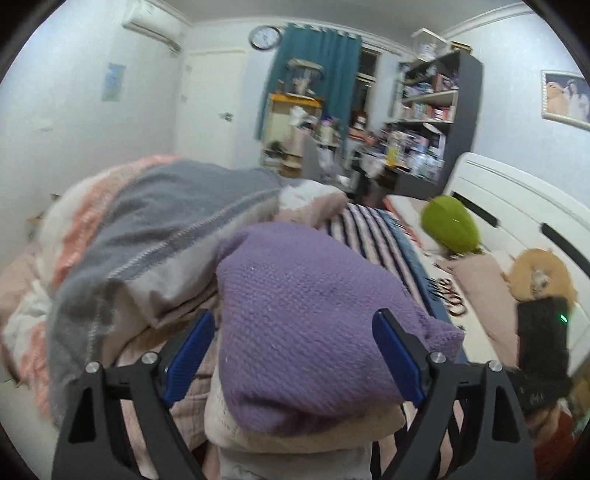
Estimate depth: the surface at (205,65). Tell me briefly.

Roughly 2.2 m from the viewpoint.

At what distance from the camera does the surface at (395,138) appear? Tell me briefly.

Maybe 2.1 m.

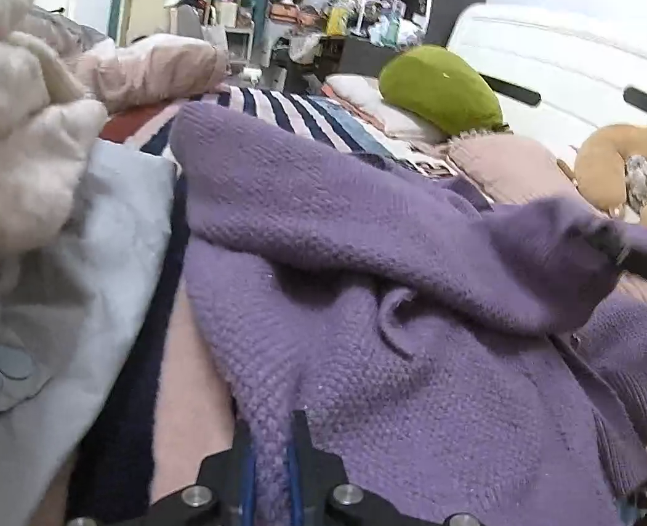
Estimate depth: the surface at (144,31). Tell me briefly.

Roughly 2.2 m from the viewpoint.

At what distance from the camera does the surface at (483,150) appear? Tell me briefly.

Maybe 0.7 m.

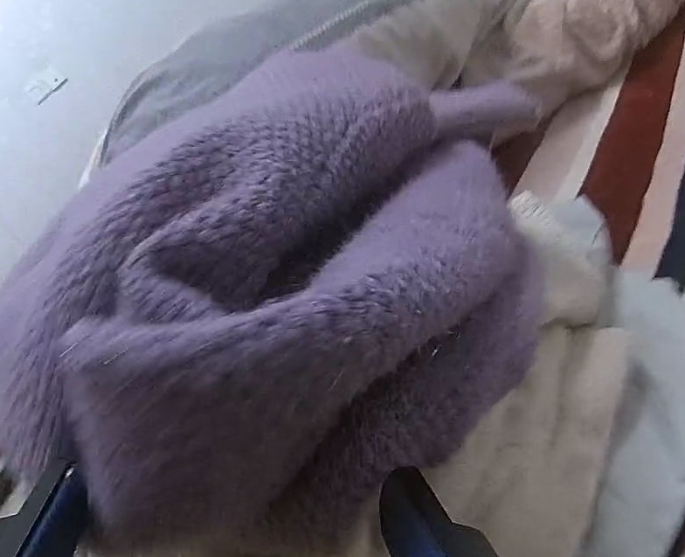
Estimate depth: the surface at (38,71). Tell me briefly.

Roughly 1.9 m from the viewpoint.

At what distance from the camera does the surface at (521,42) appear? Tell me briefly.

Maybe 0.5 m.

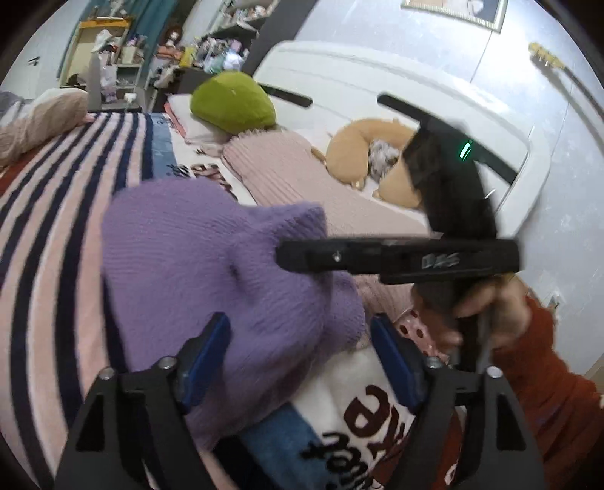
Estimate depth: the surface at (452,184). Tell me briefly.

Roughly 0.1 m from the viewpoint.

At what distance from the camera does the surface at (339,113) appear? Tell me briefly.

Maybe 0.8 m.

